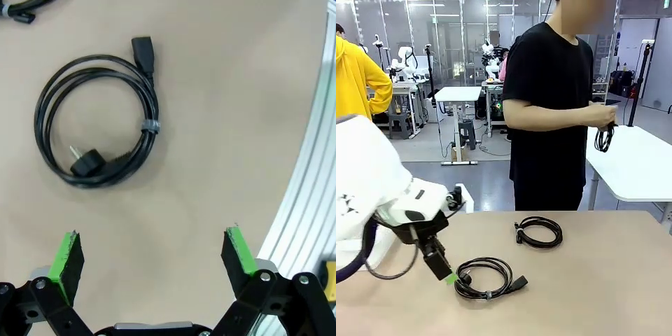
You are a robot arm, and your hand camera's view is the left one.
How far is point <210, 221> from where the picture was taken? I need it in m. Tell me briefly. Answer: The z-distance from the camera to point <210, 221> is 0.291 metres.
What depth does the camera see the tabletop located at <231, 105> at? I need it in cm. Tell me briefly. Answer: The distance from the camera to the tabletop located at <231, 105> is 29.1 centimetres.
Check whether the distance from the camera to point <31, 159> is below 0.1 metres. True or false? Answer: False
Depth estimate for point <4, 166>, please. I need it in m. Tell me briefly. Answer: The camera is separated from point <4, 166> by 0.284 metres.
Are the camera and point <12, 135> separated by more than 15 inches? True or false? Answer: False
